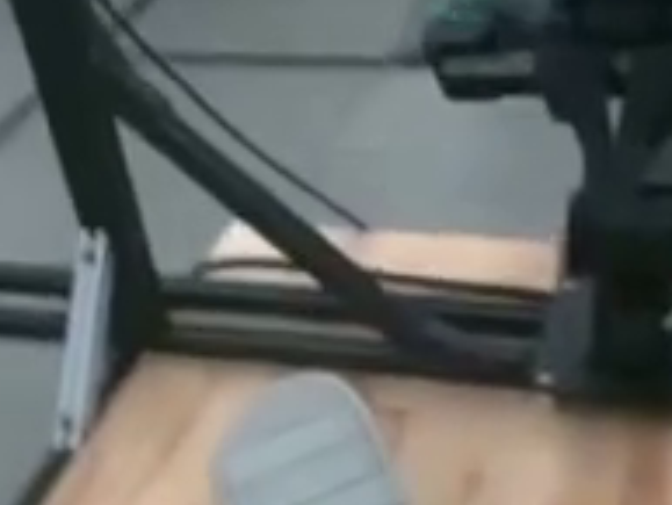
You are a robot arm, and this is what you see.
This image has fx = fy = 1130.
> Check the photo: how much farther is the spot at (482,252) than the spot at (57,496) in cm?
16.1 centimeters.
> Along the viewing direction, how far away is the spot at (29,329) in cm?
88.0 centimeters.
> Can you tell how far the spot at (137,468) is from the camera in cm?
75.0 centimeters.
> Looking at this photo, is the spot at (485,210) or the spot at (565,290) farther from where the picture was taken?
The spot at (485,210).
> Distance, the spot at (485,210) to the spot at (186,423) in cm?
172.5 centimeters.
> From the viewpoint of this shot, is the spot at (186,423) under 100 centimeters away?
Yep.
> What is the distance between the spot at (29,329) and the spot at (565,290), measured point to point in cm?
40.8 centimeters.
